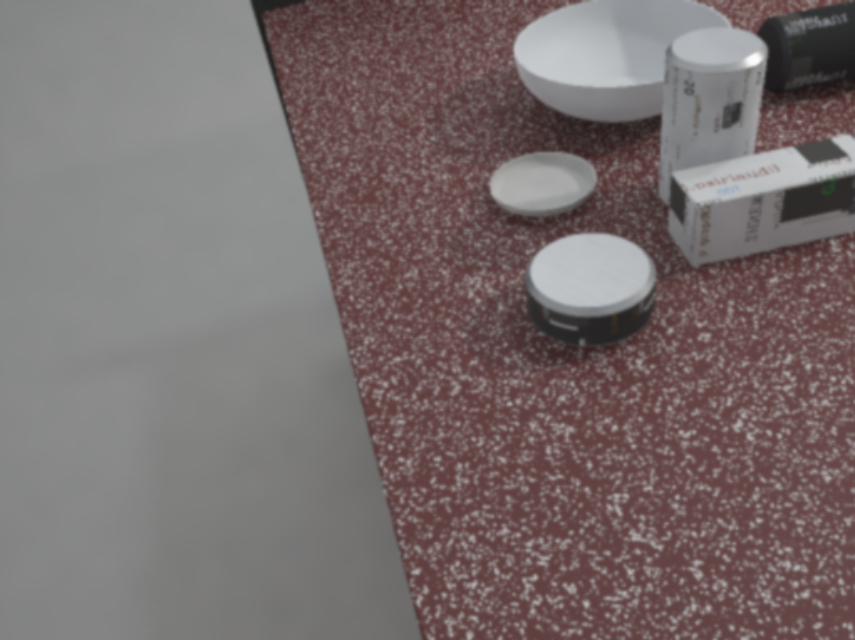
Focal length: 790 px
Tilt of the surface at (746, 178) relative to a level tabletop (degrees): 0
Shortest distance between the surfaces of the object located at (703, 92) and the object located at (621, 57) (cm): 5
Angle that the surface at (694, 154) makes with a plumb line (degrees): 0
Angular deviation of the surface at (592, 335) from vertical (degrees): 0
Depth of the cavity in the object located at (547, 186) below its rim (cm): 1
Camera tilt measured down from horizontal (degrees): 41
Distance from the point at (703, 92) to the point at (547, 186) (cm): 16
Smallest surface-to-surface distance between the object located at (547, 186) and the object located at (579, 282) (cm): 6
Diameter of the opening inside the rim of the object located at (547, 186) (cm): 8
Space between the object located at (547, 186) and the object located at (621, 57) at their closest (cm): 4
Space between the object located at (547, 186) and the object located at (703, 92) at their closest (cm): 5
